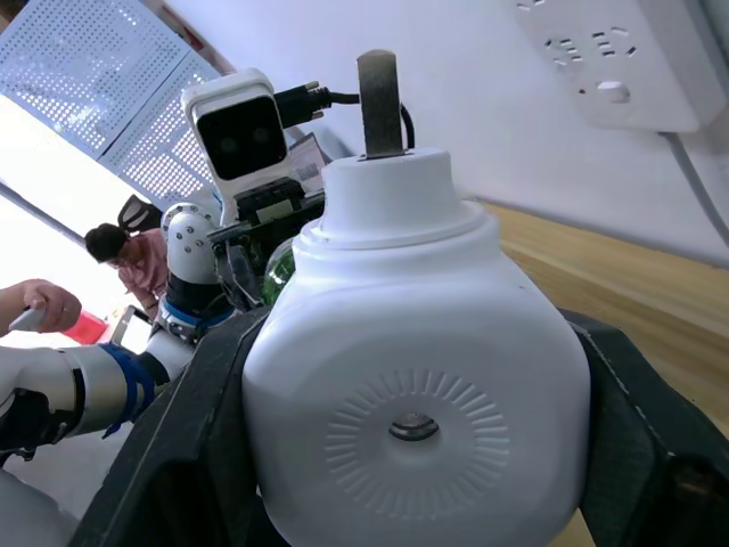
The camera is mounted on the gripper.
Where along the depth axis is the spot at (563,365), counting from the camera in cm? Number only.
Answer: 6.8
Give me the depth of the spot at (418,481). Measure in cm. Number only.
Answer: 7.5
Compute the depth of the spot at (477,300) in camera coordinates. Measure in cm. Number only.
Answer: 6.6
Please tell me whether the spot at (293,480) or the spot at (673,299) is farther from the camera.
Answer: spot at (673,299)
